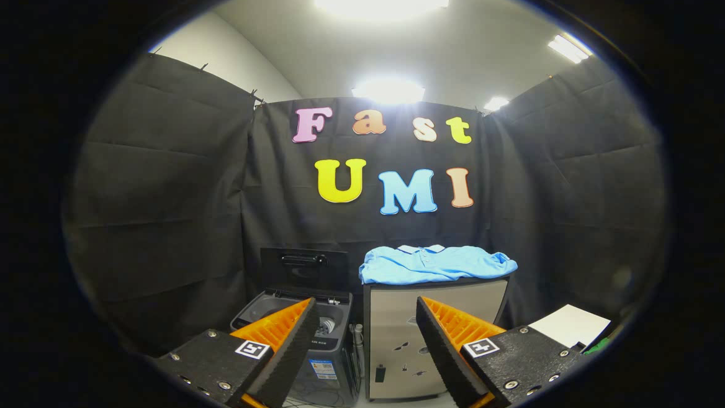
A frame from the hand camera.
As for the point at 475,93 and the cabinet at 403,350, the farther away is the point at 475,93.
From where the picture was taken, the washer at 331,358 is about 0.407 m away.
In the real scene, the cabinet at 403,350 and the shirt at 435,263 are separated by 0.323 m, point to point.
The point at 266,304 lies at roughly 0.624 m from the camera.
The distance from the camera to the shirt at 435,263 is 0.479 m.
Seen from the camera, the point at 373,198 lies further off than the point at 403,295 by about 0.841 m.
